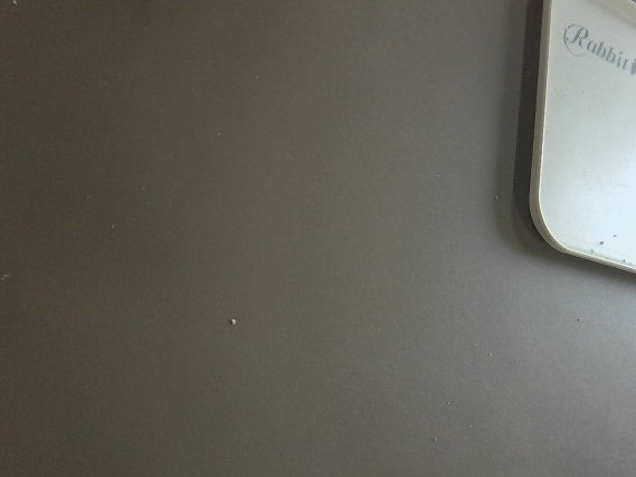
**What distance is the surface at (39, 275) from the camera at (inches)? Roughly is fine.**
That's 9 in.

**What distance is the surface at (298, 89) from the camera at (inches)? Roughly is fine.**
That's 11 in.

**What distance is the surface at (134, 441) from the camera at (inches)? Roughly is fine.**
That's 9 in.

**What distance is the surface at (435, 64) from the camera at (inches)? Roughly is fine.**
That's 13 in.

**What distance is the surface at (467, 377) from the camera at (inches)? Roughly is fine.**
That's 12 in.

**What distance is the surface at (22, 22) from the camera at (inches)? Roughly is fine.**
That's 9 in.

